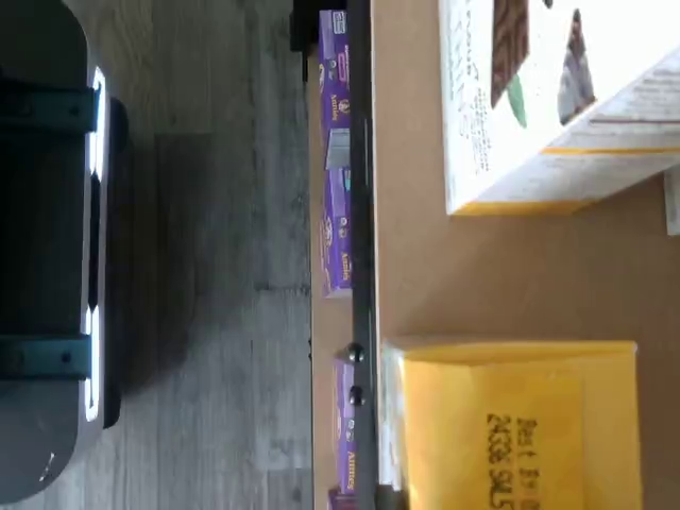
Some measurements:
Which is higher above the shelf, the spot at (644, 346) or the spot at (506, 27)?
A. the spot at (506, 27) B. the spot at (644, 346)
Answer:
A. the spot at (506, 27)
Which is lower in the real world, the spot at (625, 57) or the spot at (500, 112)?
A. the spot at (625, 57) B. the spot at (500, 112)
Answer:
B. the spot at (500, 112)
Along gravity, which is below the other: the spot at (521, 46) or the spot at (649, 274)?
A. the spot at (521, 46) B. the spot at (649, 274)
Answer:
B. the spot at (649, 274)
